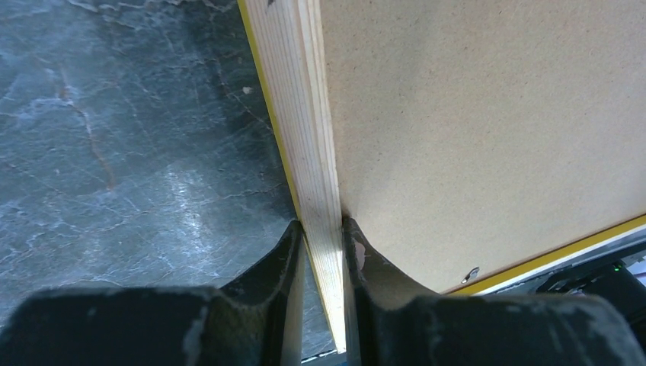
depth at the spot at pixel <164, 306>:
3.3 centimeters
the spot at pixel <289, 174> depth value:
12.3 centimeters
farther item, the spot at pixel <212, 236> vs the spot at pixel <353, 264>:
The spot at pixel <212, 236>
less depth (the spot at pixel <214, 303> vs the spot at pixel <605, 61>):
The spot at pixel <214, 303>
